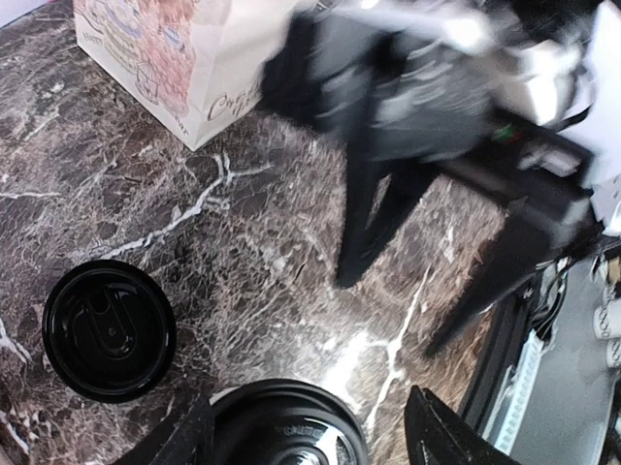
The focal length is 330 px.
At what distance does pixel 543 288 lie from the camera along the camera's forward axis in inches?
16.14

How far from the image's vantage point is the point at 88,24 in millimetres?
239

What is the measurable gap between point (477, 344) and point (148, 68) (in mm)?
436

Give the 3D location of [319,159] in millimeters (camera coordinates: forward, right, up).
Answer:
(335, 18, 76)

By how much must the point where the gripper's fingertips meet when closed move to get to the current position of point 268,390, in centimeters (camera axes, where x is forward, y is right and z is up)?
(4.3, -1.7, -1.5)

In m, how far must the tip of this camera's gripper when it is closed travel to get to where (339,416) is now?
0.055

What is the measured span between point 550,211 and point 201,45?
0.704 ft

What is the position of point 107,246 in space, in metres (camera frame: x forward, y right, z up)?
(0.229, -0.152, -0.010)

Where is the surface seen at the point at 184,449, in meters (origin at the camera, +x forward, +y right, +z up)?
(0.073, -0.032, -0.058)

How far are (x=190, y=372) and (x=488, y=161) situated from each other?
0.750ft

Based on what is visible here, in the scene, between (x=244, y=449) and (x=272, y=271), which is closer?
(x=244, y=449)

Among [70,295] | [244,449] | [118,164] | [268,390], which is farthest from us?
[118,164]

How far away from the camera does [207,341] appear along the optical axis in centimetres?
23.5

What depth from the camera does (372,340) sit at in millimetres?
286

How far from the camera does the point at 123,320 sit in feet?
0.625

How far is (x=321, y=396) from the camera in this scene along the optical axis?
0.143m

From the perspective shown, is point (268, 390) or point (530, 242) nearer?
point (530, 242)

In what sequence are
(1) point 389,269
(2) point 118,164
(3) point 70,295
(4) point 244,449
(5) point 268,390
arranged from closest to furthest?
(4) point 244,449
(5) point 268,390
(3) point 70,295
(2) point 118,164
(1) point 389,269

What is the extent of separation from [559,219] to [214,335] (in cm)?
22.9

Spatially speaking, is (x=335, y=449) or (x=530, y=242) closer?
(x=530, y=242)

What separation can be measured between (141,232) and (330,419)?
198 mm

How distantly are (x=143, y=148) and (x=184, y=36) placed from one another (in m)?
0.113

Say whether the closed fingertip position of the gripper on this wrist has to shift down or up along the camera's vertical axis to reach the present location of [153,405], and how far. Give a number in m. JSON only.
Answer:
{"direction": "down", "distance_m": 0.070}

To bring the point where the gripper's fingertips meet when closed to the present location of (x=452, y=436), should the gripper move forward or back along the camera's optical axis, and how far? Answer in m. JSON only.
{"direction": "back", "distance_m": 0.031}

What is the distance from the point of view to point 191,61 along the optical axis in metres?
0.206

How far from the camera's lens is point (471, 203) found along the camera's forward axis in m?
0.410

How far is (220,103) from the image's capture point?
249 millimetres
